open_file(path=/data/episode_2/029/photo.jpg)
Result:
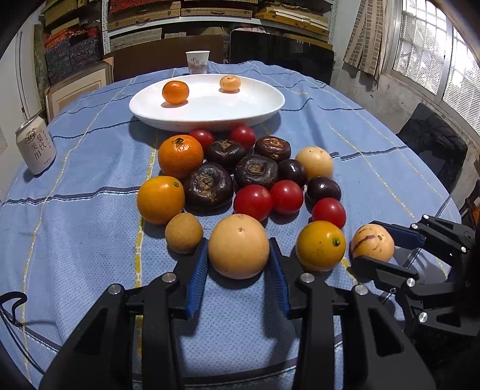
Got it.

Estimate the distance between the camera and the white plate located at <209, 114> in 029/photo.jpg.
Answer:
about 26cm
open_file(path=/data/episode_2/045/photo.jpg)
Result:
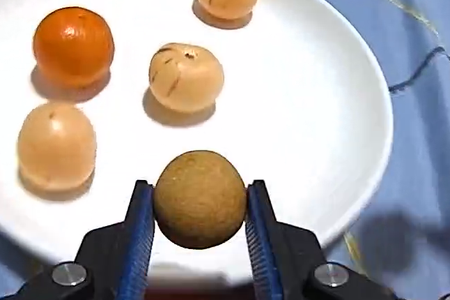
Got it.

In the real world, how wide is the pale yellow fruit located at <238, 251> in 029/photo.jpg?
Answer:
about 4cm
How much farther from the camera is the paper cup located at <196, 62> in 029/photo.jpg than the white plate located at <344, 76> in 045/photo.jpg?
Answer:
16cm
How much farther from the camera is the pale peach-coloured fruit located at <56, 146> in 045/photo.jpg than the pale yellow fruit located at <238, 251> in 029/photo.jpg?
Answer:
8cm
